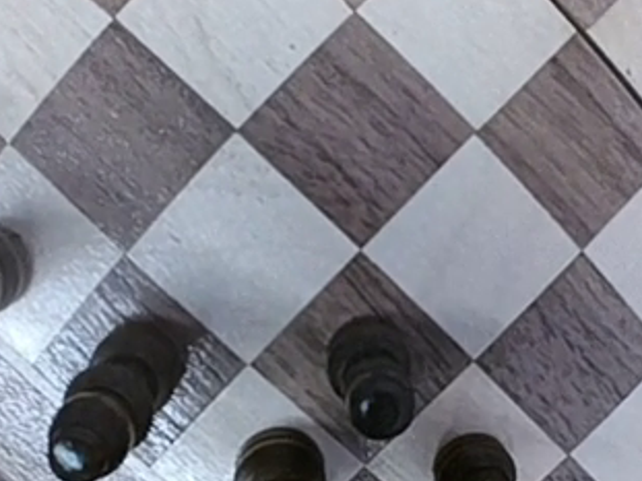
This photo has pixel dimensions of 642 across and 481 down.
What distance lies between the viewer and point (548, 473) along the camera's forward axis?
5.26 inches

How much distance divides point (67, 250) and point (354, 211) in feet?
0.17

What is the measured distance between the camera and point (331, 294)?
0.415 feet

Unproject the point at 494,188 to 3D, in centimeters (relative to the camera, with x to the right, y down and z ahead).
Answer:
(3.1, -1.0, 12.5)

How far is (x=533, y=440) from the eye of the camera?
13.2cm

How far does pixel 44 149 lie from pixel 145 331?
38 mm

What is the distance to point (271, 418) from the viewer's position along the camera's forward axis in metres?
0.13

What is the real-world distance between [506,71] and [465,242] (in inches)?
1.28

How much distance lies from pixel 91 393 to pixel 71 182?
4.3cm

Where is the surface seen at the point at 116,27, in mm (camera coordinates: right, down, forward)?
(-36, -38, 118)

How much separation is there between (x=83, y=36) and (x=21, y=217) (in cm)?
3.5

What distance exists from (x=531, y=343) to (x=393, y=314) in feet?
0.09

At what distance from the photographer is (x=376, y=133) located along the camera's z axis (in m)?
0.12

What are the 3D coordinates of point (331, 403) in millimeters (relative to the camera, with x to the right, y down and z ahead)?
(2, 31, 129)

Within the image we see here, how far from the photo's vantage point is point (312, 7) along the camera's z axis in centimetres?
11.9

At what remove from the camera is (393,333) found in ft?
0.40

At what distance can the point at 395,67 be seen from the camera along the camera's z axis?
0.12 meters

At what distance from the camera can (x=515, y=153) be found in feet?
0.41
